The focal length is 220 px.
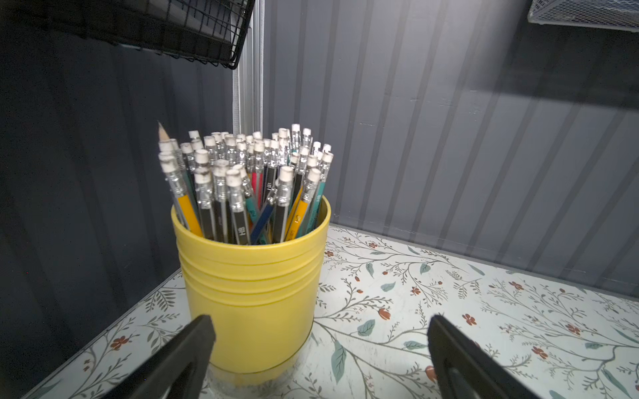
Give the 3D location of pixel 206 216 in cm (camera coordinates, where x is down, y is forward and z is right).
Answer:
(0.9, 12.1, -6.1)

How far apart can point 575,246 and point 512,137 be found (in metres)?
0.23

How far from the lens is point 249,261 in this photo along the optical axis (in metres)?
0.13

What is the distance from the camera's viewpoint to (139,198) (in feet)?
0.96

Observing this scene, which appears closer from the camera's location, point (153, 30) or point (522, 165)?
point (153, 30)

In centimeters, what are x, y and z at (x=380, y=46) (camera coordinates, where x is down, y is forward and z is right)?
(-24.6, 38.4, 10.5)

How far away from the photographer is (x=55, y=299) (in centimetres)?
22.8

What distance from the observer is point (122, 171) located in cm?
26.8

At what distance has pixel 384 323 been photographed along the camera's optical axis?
0.921 ft

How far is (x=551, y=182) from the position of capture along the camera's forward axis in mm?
388

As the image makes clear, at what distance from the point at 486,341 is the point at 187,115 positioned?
497 mm

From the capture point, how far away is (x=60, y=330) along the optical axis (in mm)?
236

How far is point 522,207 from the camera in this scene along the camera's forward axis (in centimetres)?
41.3

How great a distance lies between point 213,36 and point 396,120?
336 millimetres

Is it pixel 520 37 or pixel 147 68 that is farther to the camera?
pixel 520 37

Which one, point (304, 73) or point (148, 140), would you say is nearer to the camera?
point (148, 140)

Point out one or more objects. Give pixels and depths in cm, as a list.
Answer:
- yellow pencil cup (252, 275): 13.3 cm

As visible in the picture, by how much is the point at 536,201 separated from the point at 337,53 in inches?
17.24
